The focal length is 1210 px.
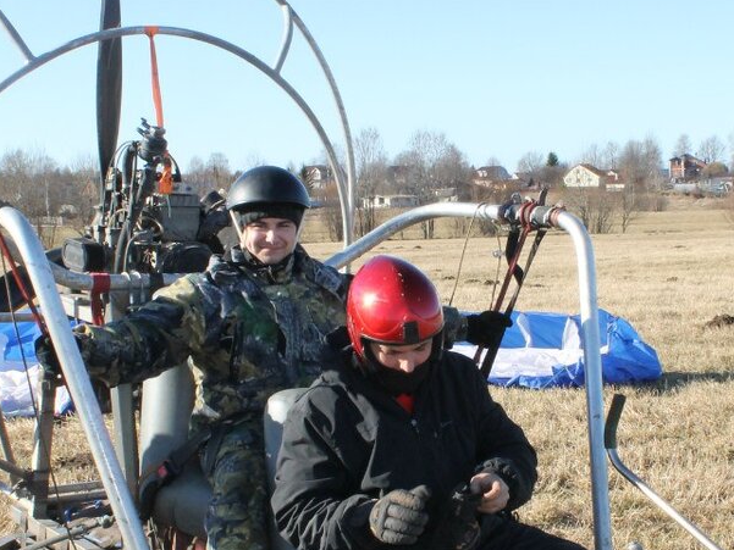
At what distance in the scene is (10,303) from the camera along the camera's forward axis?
183 inches

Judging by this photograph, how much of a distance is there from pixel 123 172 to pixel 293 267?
44.6 inches

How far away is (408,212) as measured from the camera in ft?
17.7

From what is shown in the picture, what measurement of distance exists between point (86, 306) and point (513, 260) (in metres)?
2.00

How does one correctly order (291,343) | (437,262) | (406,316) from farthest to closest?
(437,262)
(291,343)
(406,316)

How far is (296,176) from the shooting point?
16.2ft

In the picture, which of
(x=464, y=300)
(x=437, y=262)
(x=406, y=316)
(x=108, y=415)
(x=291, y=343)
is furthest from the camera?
(x=437, y=262)

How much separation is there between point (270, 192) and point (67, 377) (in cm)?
126

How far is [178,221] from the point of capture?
5.58 metres

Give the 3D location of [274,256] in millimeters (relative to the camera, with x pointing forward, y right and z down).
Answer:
(4917, -369, -72)

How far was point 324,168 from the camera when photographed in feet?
23.7

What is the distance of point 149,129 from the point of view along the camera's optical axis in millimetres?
5715

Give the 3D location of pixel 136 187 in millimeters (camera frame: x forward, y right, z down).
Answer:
(5613, -1039, -394)

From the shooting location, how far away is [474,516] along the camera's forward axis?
3665 mm

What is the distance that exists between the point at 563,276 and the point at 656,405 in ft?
47.9

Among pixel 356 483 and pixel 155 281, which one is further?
pixel 155 281

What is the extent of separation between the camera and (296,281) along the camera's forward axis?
5000mm

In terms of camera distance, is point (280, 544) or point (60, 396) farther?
point (60, 396)

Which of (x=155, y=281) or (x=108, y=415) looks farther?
(x=108, y=415)

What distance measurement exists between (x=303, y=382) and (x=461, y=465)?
110 cm

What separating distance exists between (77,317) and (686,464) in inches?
160

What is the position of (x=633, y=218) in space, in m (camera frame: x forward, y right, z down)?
(60.34, 13.34, -2.82)

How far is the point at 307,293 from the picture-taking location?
16.4 feet
